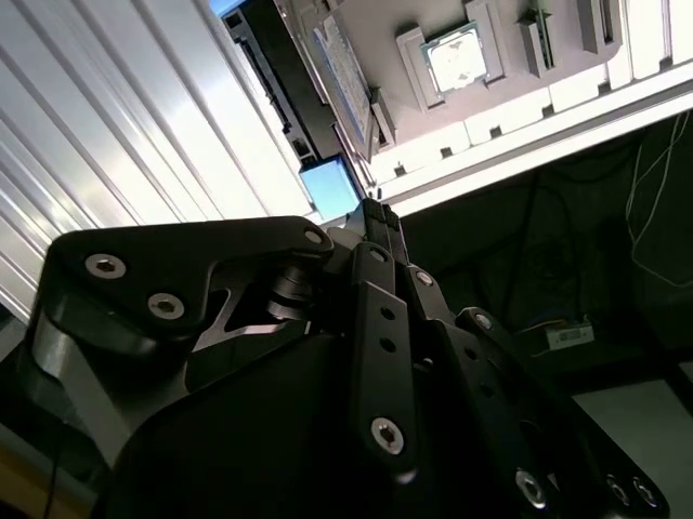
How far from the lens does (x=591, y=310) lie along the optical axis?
1430 millimetres

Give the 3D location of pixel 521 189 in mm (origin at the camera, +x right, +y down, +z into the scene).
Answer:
(501, -193, 1213)

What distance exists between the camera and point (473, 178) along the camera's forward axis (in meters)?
0.354

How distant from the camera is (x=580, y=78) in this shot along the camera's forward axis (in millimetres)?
306

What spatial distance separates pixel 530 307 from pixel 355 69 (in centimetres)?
134.5

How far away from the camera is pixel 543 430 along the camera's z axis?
0.301 feet

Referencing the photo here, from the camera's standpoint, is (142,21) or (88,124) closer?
(142,21)

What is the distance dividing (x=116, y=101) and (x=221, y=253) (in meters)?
0.314

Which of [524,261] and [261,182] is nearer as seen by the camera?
[261,182]

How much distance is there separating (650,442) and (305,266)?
67.04 inches

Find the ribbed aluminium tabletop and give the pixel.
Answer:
[131,130]

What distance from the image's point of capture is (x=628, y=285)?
1373 mm

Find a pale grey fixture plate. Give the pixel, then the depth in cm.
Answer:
(433, 120), 32.3 cm

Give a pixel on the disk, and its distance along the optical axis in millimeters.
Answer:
(330, 187), 193 millimeters

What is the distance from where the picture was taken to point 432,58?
11.35 inches

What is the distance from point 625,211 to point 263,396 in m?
1.444

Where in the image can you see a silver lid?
(455,60)

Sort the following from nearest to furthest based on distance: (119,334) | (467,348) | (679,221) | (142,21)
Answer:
(119,334) → (467,348) → (142,21) → (679,221)

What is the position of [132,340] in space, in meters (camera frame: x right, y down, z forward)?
(-0.035, 0.014, 0.070)

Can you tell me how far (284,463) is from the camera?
6.3 centimetres

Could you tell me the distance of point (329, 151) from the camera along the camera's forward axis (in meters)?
0.188
